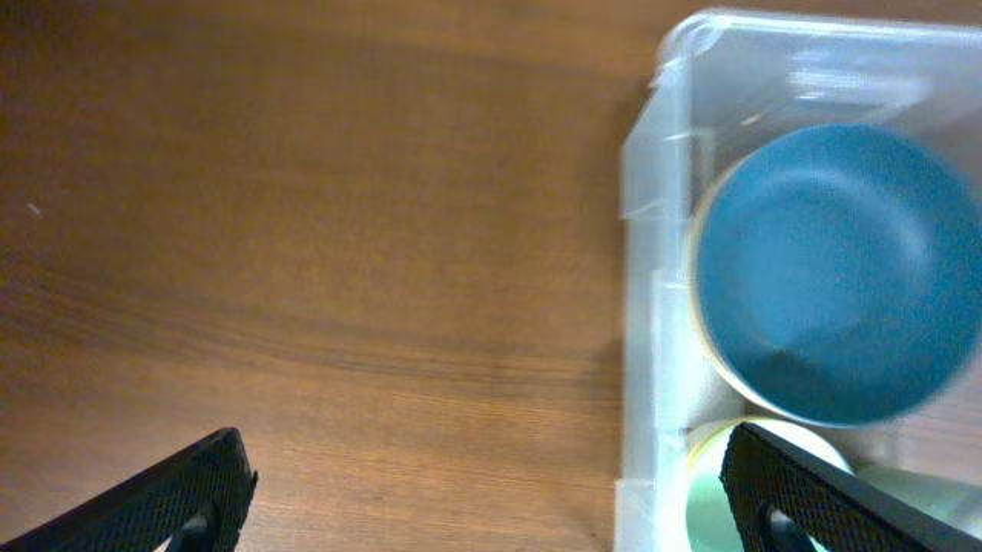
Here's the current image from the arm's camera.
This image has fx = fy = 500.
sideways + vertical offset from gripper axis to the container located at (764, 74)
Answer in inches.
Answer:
The gripper should go 6.9 in to the right and 2.0 in up.
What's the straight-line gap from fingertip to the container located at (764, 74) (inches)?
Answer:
I'd put it at 13.0 in.
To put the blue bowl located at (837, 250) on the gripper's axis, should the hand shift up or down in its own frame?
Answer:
It's down.
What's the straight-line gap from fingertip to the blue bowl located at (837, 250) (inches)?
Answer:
I'd put it at 15.4 in.
